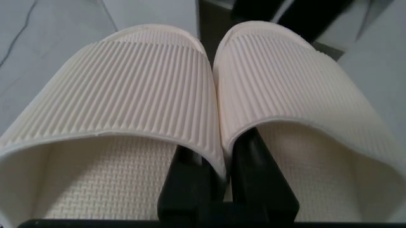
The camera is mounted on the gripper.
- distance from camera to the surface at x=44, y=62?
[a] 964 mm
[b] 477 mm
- a
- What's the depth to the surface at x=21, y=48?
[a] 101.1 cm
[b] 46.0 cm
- a
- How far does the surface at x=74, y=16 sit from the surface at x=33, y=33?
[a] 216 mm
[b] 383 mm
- a
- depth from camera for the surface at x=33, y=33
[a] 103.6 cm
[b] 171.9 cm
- a
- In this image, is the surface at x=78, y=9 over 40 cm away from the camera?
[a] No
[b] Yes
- b
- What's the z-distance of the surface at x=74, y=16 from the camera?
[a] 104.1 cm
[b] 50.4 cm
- a
